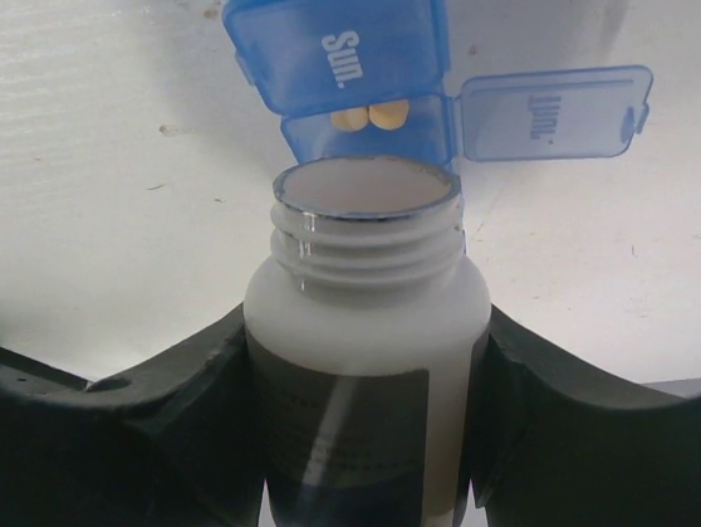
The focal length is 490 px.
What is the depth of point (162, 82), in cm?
12.7
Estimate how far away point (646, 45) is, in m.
0.125
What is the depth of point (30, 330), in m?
0.268
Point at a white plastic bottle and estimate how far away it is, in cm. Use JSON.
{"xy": [366, 305], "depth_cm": 8.4}
